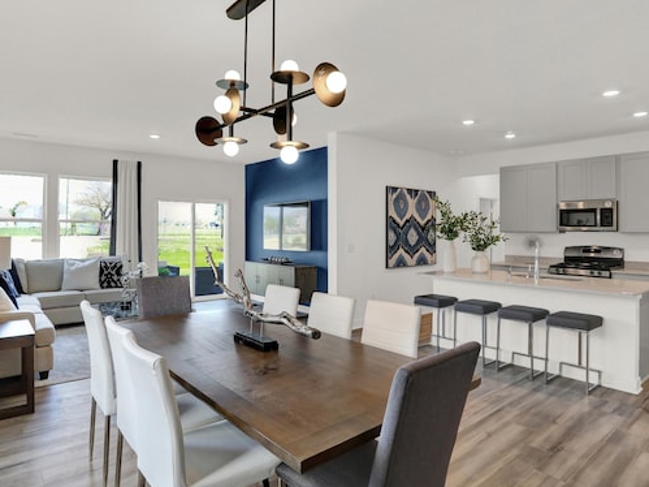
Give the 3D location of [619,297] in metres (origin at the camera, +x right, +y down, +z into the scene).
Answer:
(2.46, 0.45, 3.71)

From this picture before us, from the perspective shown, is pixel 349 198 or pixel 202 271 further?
pixel 202 271

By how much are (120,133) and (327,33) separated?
397 cm

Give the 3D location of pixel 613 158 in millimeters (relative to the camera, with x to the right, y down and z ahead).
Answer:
(3654, -1083, 5577)

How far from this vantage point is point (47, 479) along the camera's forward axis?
233 cm

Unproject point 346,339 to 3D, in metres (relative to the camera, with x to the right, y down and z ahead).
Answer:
(0.13, 0.55, 2.54)

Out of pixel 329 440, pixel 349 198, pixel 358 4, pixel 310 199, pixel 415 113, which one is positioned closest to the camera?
pixel 329 440

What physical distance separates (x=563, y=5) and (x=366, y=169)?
3.59 m

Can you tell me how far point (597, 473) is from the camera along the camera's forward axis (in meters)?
2.47

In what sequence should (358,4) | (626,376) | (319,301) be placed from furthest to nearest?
(626,376) > (319,301) > (358,4)

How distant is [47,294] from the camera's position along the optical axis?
563 cm

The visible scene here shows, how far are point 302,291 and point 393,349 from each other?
164 inches

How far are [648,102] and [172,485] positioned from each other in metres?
4.97

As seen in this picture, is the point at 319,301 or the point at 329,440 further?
the point at 319,301

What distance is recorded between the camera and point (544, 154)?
629 centimetres

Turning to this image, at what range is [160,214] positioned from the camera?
7503 mm

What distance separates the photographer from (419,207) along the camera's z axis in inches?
265

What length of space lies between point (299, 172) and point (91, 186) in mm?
3291

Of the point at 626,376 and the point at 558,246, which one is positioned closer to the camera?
the point at 626,376

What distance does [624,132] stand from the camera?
17.9 ft

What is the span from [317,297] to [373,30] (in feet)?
5.78

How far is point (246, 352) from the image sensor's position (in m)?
2.25

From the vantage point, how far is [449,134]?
5655 millimetres
